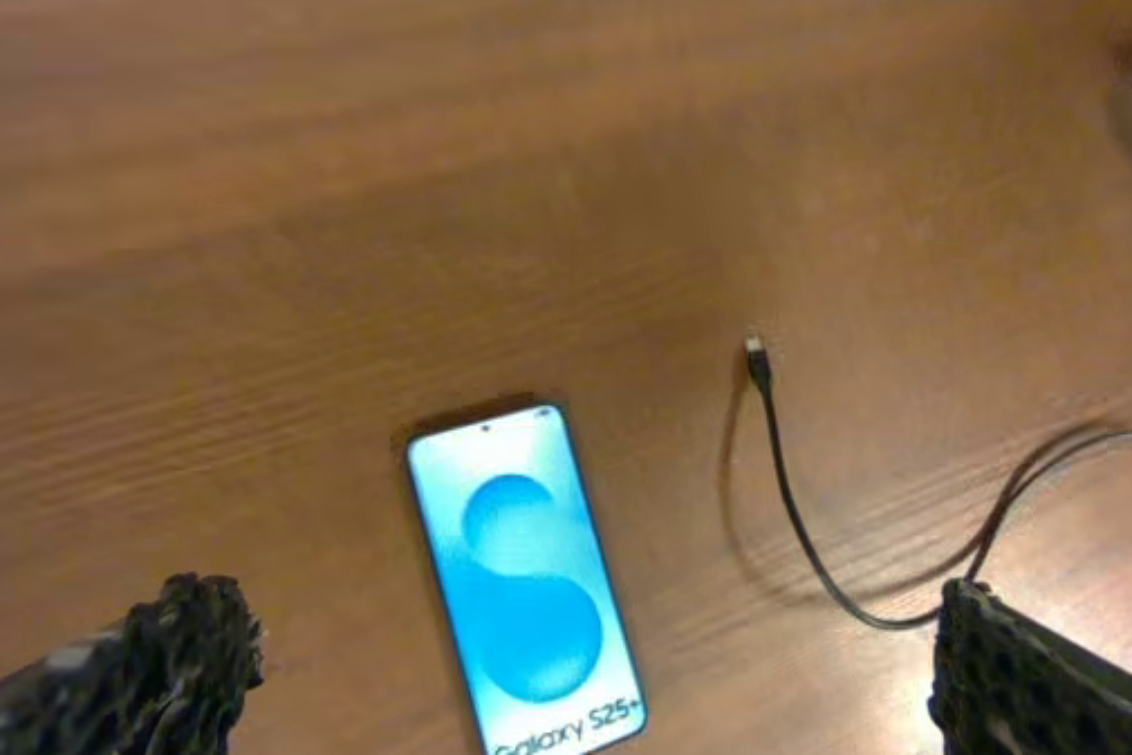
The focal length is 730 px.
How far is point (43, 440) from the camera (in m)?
0.294
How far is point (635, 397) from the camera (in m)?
0.367
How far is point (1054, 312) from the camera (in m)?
0.454
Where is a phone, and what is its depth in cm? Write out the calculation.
Pixel: (543, 648)
Endpoints: (448, 612), (606, 568)
Apparent span = sqrt((606 - 448)^2 + (612 - 568)^2) = 164 px
Physical span ≈ 7.3 cm
Depth = focal length * physical span / apparent span = 730 * 7.3 / 164 = 32.5 cm
